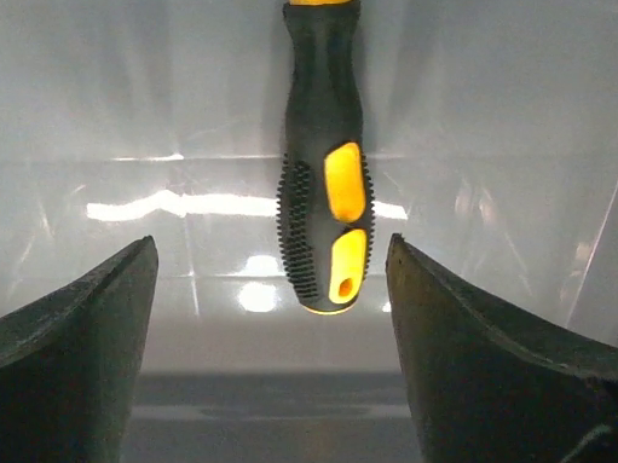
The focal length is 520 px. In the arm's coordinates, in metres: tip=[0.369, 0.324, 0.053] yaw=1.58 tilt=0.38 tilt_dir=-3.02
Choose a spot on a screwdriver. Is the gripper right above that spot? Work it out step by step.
Screwdriver: at (323, 198)
Spot straight below the gripper: (272, 227)
Error right in the picture ≈ 0.014 m
Error up in the picture ≈ 0.015 m
Picture right, in the arm's axes = (cos(yaw), sin(yaw)) = (cos(1.58), sin(1.58)) = (-0.009, 1.000)
Picture up, in the arm's axes = (-sin(yaw), cos(yaw)) = (-1.000, -0.009)
Move = error right × picture right + error up × picture up = 0.014 × (-0.009, 1.000) + 0.015 × (-1.000, -0.009) = (-0.015, 0.014) m
New position = tip + move = (0.369, 0.324) + (-0.015, 0.014) = (0.354, 0.338) m
Distance to move = √((-0.015)² + 0.014²) = 0.021 m
Lined up (within 0.02 m)? 0.021 ≥ 0.02, so no
